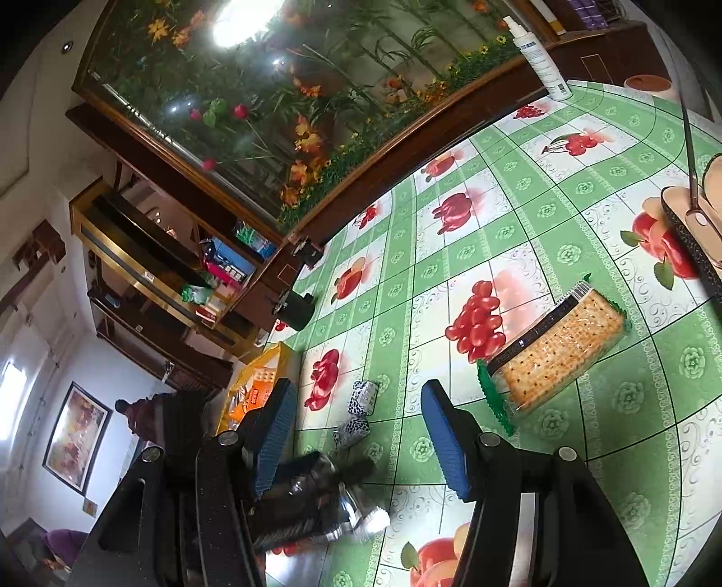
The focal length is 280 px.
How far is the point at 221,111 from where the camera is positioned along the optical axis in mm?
1007

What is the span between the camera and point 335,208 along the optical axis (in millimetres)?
1324

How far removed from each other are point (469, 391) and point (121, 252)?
2.557 meters

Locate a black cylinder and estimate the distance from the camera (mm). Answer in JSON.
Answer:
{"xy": [296, 309], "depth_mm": 486}

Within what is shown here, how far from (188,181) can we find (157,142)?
380 mm

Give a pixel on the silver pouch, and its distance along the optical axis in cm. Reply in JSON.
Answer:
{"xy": [352, 510], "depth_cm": 15.5}

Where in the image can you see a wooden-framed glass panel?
(271, 100)

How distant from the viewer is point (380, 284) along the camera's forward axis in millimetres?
380

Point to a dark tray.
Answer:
(695, 253)

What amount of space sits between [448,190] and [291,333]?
0.385 m

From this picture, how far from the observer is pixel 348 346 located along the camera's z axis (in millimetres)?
353

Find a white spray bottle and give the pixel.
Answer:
(542, 63)

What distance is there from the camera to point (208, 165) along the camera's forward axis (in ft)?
4.089

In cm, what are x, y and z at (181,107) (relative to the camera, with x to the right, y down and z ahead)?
(-95.0, -110.8, 96.0)

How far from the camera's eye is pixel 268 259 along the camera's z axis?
1.591 m

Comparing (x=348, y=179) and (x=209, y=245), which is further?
(x=209, y=245)

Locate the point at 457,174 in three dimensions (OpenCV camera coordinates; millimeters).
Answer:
(166, -225, 394)

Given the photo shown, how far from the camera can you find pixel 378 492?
19.0 centimetres

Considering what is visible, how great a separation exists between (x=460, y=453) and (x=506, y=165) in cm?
38.5

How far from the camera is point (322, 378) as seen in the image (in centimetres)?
35.4

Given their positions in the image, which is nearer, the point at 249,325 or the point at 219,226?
the point at 219,226

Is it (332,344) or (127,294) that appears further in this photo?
(127,294)
